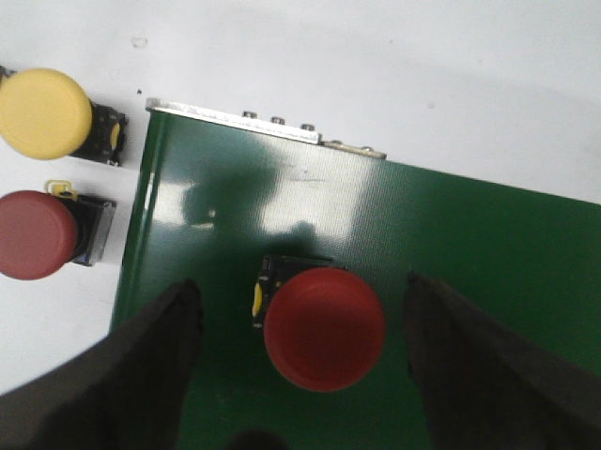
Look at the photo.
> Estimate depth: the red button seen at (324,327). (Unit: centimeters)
14.7 cm or so.
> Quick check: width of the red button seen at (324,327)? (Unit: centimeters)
3.9 cm
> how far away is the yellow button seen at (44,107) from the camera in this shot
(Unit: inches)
Roughly 7.7 in from the viewpoint.
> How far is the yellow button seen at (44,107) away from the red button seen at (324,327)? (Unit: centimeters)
Just about 14.8 cm.
